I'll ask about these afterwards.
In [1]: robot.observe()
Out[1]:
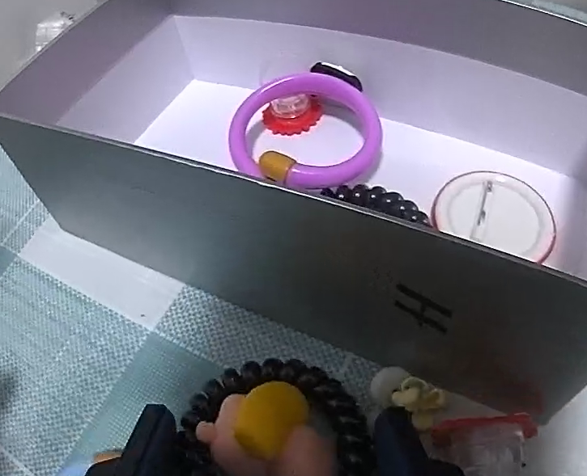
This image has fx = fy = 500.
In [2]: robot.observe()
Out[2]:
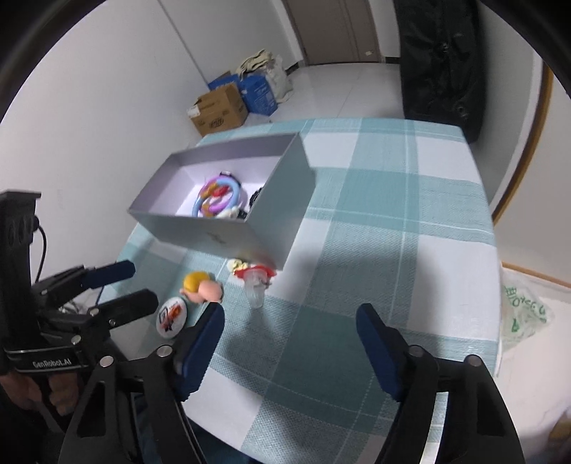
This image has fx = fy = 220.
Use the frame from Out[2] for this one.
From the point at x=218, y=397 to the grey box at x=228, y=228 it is 12.5 centimetres.
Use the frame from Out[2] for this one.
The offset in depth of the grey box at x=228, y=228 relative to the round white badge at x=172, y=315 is -3.5 centimetres.
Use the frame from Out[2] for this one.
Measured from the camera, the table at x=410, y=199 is 16.9 centimetres away.
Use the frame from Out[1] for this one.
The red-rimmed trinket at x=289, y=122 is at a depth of 18.9 centimetres.
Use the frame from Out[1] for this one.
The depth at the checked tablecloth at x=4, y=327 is 15.6 centimetres.
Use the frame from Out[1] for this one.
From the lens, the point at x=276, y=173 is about 15.8 centimetres away.
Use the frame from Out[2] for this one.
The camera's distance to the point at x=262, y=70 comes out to 106.2 centimetres.
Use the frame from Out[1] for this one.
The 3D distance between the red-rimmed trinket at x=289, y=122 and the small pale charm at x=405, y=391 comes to 11.2 centimetres.
